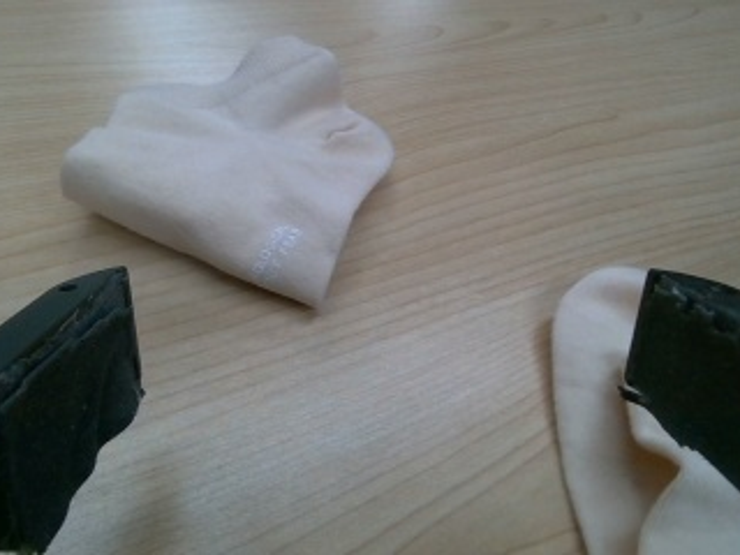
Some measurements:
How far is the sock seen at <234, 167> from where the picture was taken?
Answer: 15.4 cm, roughly.
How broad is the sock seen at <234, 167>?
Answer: It measures about 8.4 cm.
